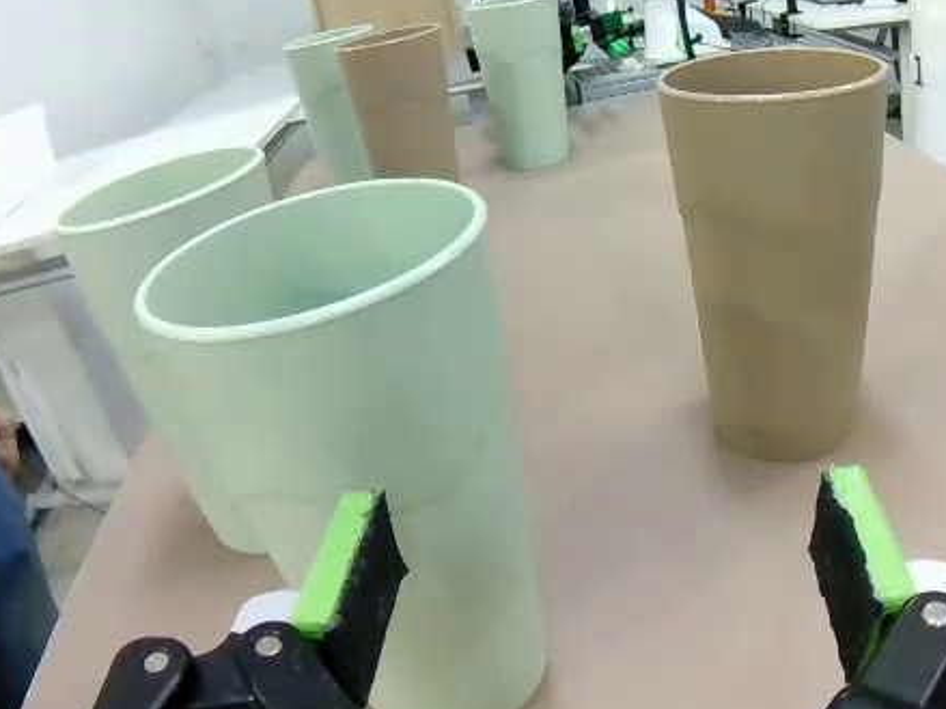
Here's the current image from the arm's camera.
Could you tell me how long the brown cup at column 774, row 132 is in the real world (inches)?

6.8 inches

